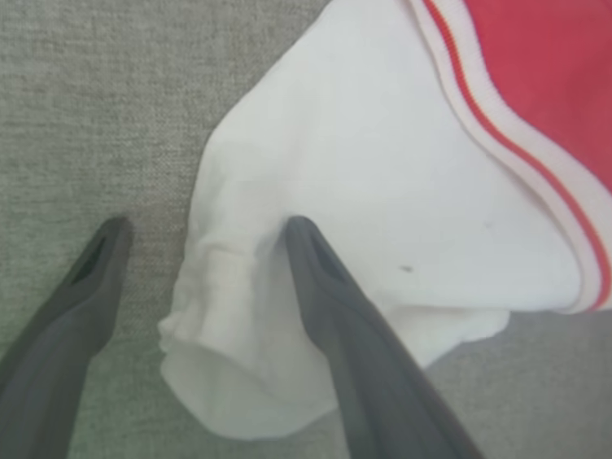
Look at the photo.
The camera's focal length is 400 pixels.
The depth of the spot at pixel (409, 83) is 12 centimeters.
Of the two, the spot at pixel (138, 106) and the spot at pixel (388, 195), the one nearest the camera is the spot at pixel (138, 106).
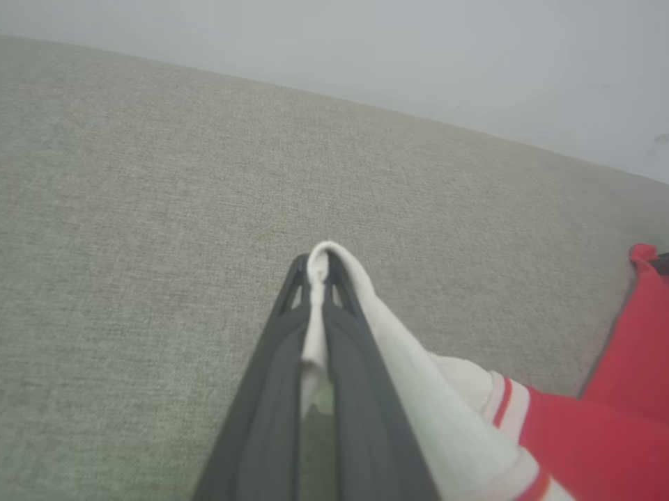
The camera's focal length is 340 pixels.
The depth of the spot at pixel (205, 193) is 20 centimeters.
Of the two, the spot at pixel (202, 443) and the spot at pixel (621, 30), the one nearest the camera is the spot at pixel (202, 443).
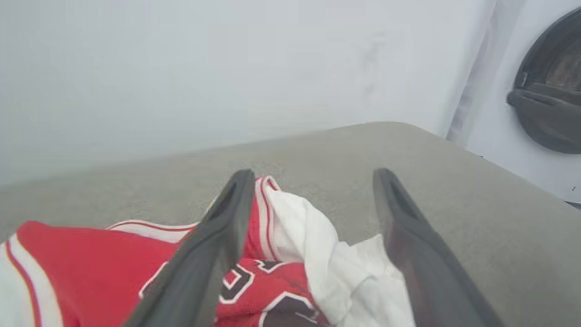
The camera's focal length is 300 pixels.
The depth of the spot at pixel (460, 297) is 6 centimeters.
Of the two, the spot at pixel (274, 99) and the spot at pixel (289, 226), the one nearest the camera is the spot at pixel (289, 226).
